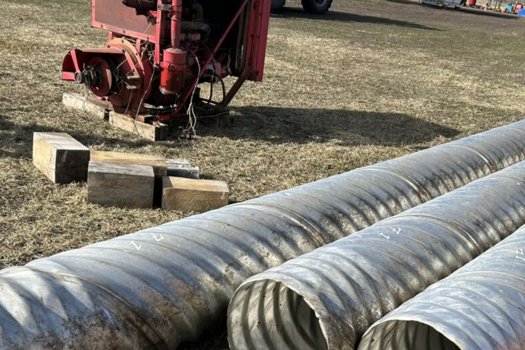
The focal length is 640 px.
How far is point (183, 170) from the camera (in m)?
5.086
